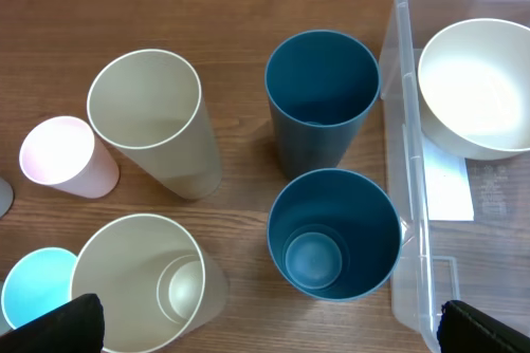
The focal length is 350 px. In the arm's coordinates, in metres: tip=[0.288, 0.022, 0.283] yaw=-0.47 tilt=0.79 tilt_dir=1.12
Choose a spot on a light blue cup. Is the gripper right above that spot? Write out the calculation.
Light blue cup: pixel (38, 278)
Spot straight below the gripper: (278, 310)
Error right in the picture ≈ -0.235 m
Error up in the picture ≈ 0.028 m
Picture right, in the arm's axes = (cos(yaw), sin(yaw)) = (cos(-0.47), sin(-0.47)) = (0.892, -0.453)
Picture up, in the arm's axes = (-sin(yaw), cos(yaw)) = (0.453, 0.892)
Move = error right * picture right + error up * picture up = -0.235 * (0.892, -0.453) + 0.028 * (0.453, 0.892) = (-0.197, 0.131) m
Target = tip + move = (0.288, 0.022) + (-0.197, 0.131) = (0.091, 0.153) m
Length of the move = sqrt((-0.197)^2 + 0.131^2) = 0.237 m
Lined up (within 0.02 m)? 0.237 >= 0.02, so no
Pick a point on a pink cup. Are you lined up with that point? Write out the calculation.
Pink cup: pixel (67, 163)
Spot straight below the gripper: (278, 310)
Error right in the picture ≈ -0.226 m
Error up in the picture ≈ 0.147 m
Picture right, in the arm's axes = (cos(yaw), sin(yaw)) = (cos(-0.47), sin(-0.47)) = (0.892, -0.453)
Picture up, in the arm's axes = (-sin(yaw), cos(yaw)) = (0.453, 0.892)
Move = error right * picture right + error up * picture up = -0.226 * (0.892, -0.453) + 0.147 * (0.453, 0.892) = (-0.135, 0.234) m
Target = tip + move = (0.288, 0.022) + (-0.135, 0.234) = (0.153, 0.256) m
Length of the move = sqrt((-0.135)^2 + 0.234^2) = 0.270 m
Lined up (within 0.02 m)? 0.270 >= 0.02, so no
